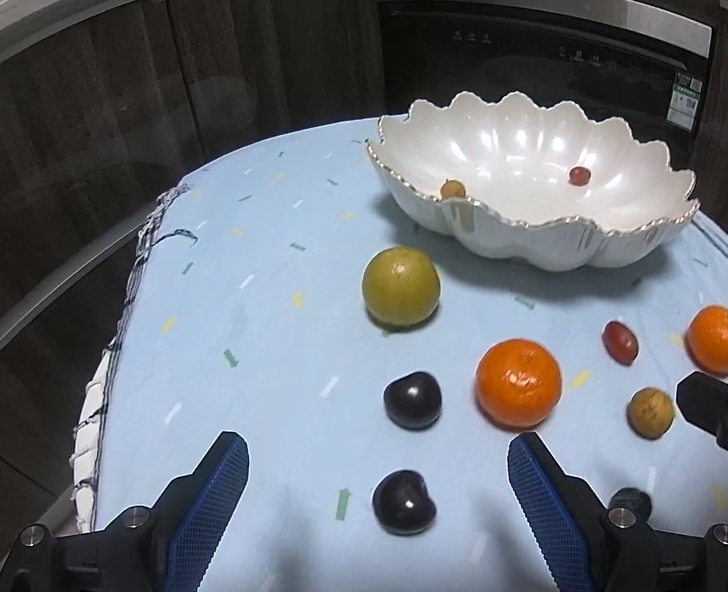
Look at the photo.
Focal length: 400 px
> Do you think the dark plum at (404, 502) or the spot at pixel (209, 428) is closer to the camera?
the dark plum at (404, 502)
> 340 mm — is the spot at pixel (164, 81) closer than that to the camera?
no
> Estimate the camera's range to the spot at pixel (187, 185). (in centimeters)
~42.2 cm
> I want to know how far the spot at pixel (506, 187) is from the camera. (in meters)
~0.357 m
